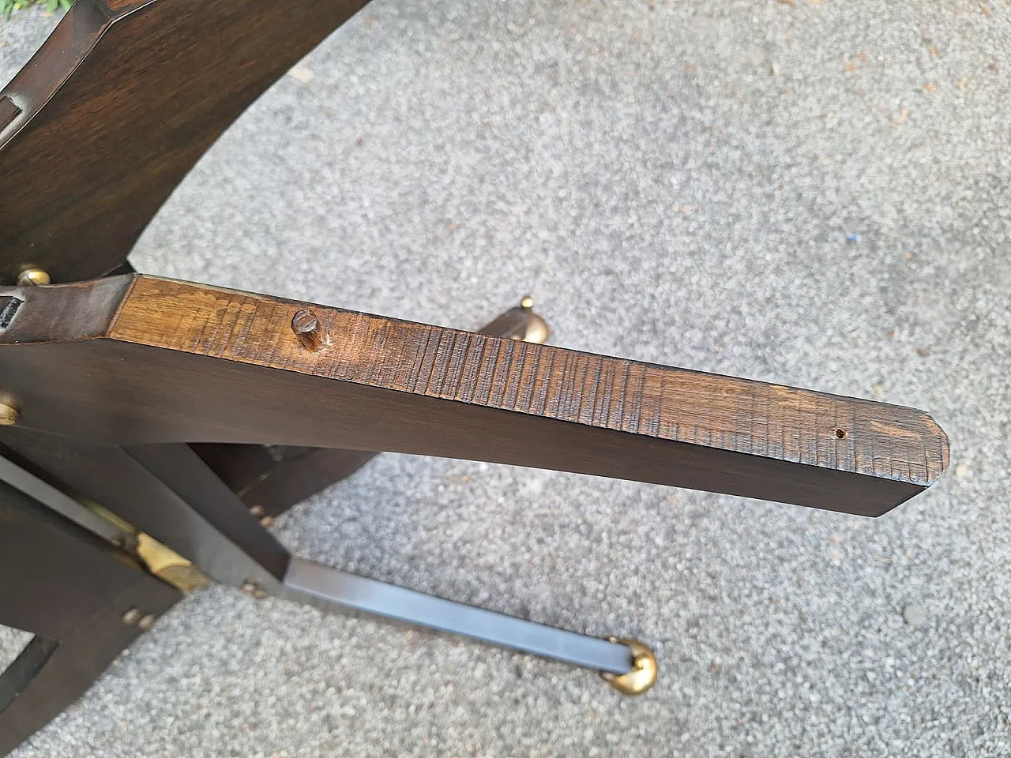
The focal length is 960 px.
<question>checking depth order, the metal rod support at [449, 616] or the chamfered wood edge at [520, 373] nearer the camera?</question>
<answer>The chamfered wood edge is the nearer one.</answer>
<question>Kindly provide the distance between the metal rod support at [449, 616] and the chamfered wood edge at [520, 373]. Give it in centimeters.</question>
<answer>30.0 centimeters</answer>
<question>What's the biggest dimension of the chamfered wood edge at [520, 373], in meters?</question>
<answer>I'd say 0.266 meters.</answer>
